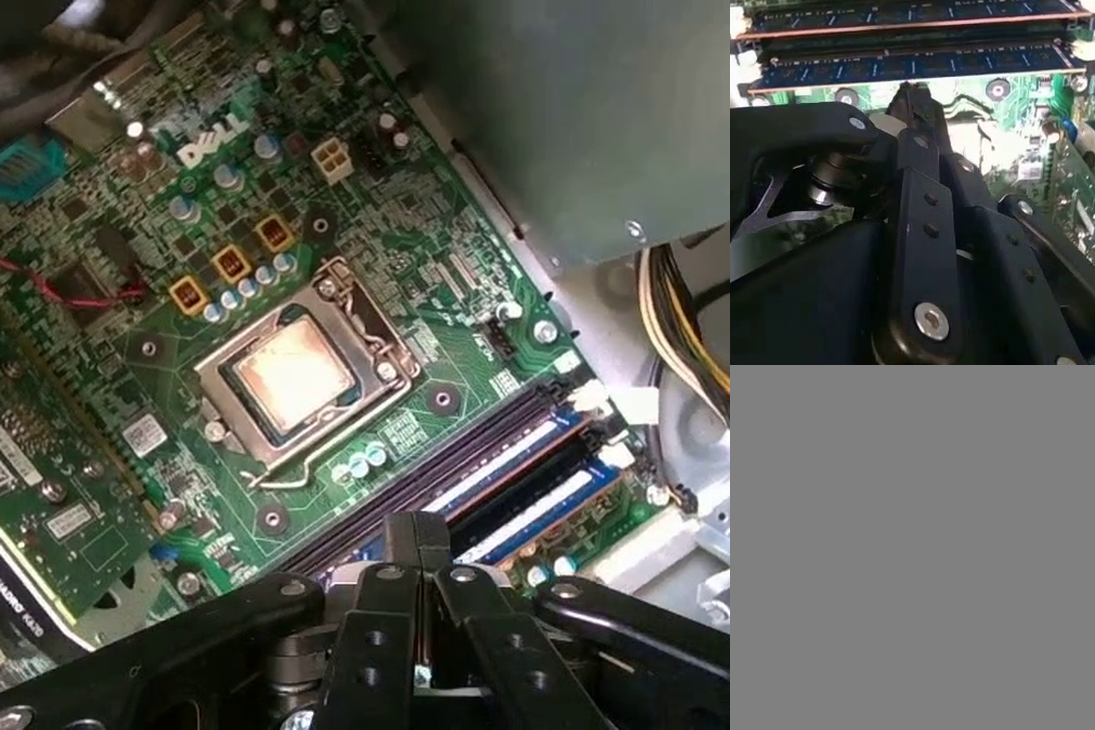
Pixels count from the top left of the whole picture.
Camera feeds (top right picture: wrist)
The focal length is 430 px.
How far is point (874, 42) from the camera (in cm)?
19.1
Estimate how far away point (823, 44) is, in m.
0.19
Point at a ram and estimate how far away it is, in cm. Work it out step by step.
Location: (915, 66)
Opposite edges: (763, 74), (1072, 56)
Size in the image = sqrt((1072 - 763)^2 + (74 - 56)^2) = 310 px
Physical size ≈ 13.1 cm
Depth = focal length * physical size / size in the image = 430 * 13.1 / 310 = 18.2 cm
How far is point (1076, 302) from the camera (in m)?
0.10
